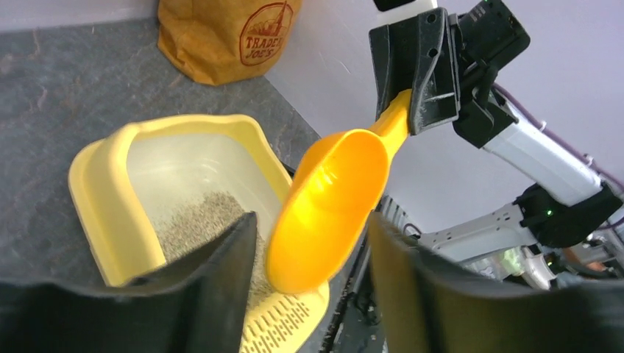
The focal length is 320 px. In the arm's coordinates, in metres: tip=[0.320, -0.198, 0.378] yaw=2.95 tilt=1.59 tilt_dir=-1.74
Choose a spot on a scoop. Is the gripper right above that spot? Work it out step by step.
Scoop: pixel (343, 170)
Where the gripper would land: (294, 231)
Gap right in the image: about 0.030 m
Gap up in the image: about 0.051 m
Image right, in the arm's axes = (cos(yaw), sin(yaw)) = (cos(2.95), sin(2.95)) = (-0.982, 0.190)
Image up, in the arm's axes = (-sin(yaw), cos(yaw)) = (-0.190, -0.982)
Move = gap right * image right + gap up * image up = 0.030 * (-0.982, 0.190) + 0.051 * (-0.190, -0.982) = (-0.039, -0.044) m
Goal = tip + move = (0.320, -0.198) + (-0.039, -0.044) = (0.281, -0.242) m
Length of the move = sqrt((-0.039)^2 + (-0.044)^2) = 0.059 m
Lined up (within 0.02 m)? 0.059 >= 0.02, so no
